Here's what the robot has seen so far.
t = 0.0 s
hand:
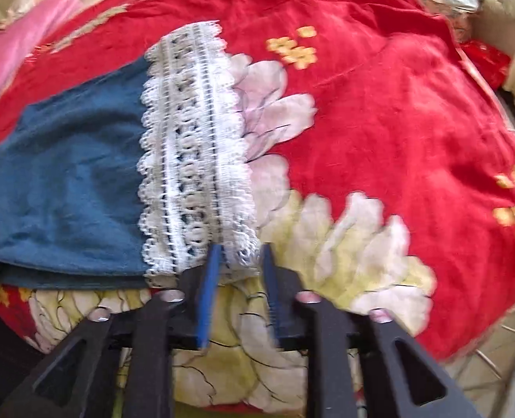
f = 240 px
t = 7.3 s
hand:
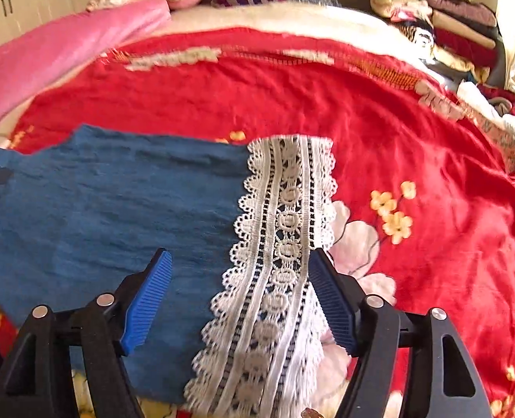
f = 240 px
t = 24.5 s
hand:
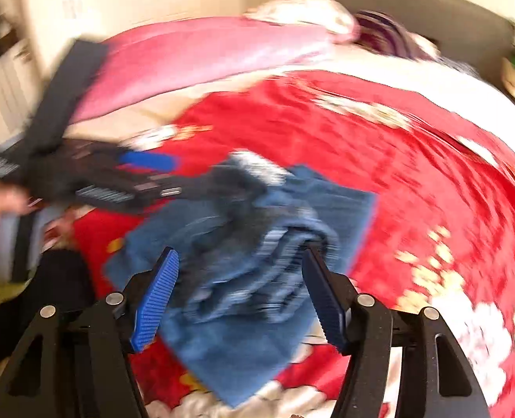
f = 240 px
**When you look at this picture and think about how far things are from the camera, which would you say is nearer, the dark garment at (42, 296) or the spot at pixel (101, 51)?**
the spot at pixel (101, 51)

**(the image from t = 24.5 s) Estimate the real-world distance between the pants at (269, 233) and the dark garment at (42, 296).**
27.1 cm

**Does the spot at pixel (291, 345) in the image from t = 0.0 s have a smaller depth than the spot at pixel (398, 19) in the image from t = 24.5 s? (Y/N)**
Y

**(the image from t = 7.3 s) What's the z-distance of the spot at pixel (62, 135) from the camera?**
25.1 cm

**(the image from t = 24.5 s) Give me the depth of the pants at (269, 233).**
16.6 cm

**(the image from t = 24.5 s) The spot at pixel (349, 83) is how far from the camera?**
55.5 cm

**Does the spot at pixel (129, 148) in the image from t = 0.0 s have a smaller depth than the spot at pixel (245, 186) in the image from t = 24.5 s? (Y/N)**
Y

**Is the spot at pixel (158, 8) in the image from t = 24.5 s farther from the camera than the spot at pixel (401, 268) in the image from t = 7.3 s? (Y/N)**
Y

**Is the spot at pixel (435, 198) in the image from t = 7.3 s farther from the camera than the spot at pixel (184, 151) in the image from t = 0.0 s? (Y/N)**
Y

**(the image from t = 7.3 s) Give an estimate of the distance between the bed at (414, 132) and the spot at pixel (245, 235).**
23.6 cm

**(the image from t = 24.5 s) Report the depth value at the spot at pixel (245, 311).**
17.8 cm

